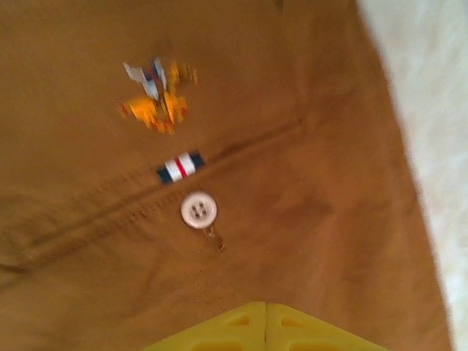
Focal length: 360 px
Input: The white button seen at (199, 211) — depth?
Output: 18.3cm.
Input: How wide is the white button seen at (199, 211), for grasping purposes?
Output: 1.9cm.
